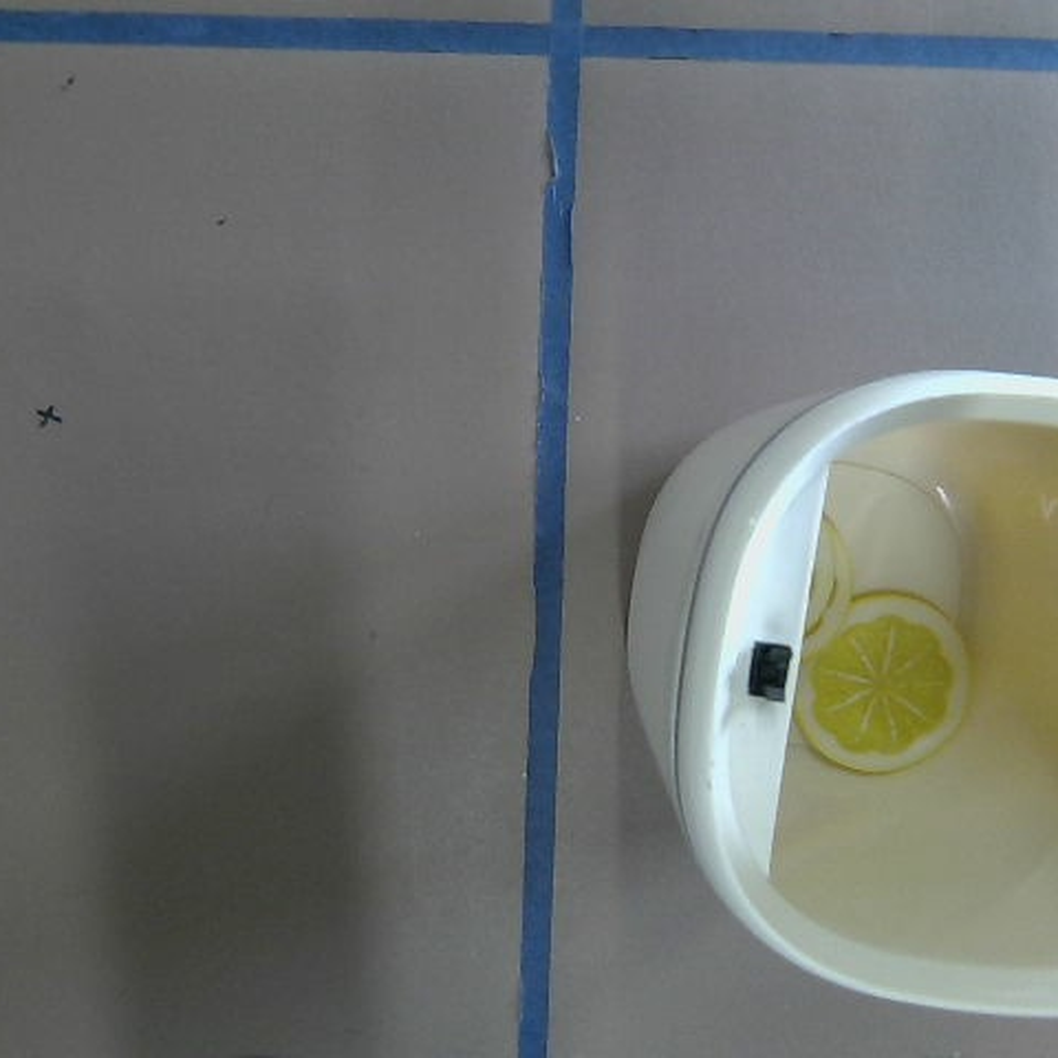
**Question:** Verify: width of the lemon seen at column 882, row 695 > 40 mm? Yes or no?
**Answer:** yes

**Question:** Compute the depth of the lemon seen at column 882, row 695 in camera coordinates. Answer in millimetres.
**Answer:** The lemon seen at column 882, row 695 has a depth from the camera of 341 mm.

